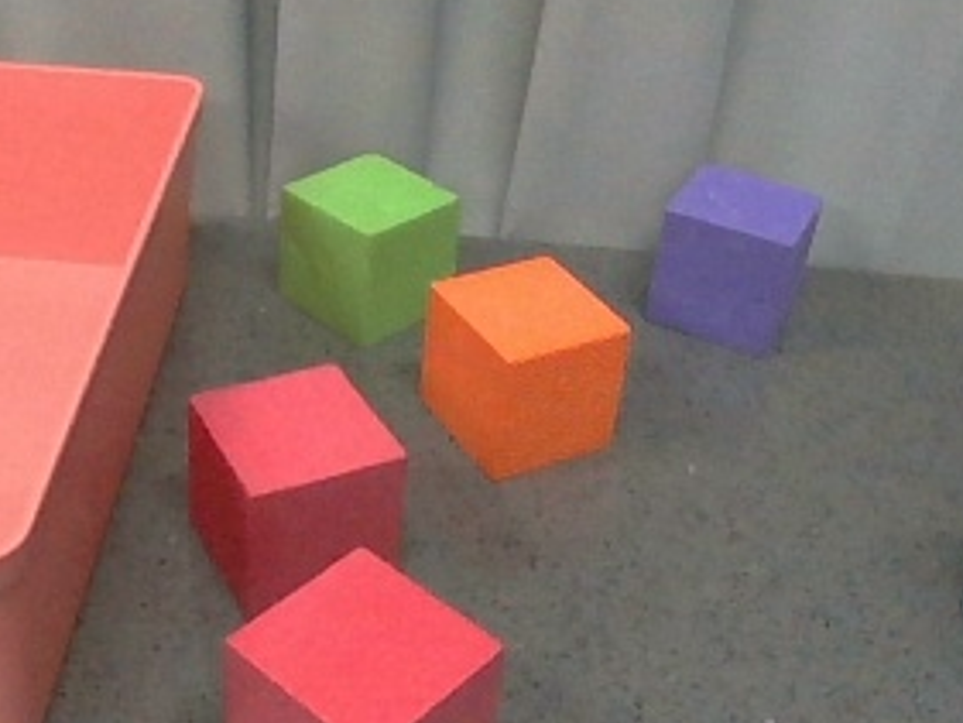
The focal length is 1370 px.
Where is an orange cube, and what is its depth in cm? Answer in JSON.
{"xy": [526, 358], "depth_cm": 52.6}
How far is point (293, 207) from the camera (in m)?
0.638
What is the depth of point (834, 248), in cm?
72.4
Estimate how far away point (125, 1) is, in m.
0.681
